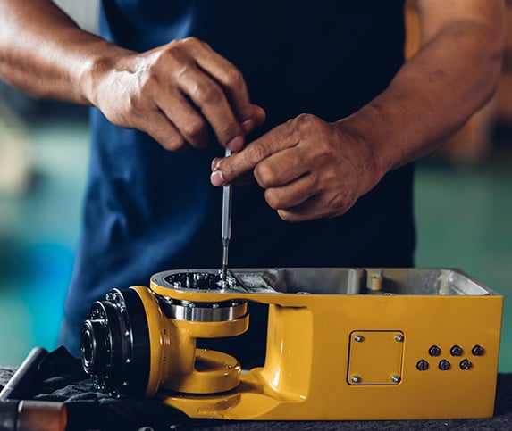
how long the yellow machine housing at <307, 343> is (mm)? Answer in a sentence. From one end to the other, the yellow machine housing at <307, 343> is roughly 369 mm.
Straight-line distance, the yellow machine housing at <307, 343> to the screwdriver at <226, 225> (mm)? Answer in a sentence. The real-world distance between the yellow machine housing at <307, 343> and the screwdriver at <226, 225> is approximately 133 mm.
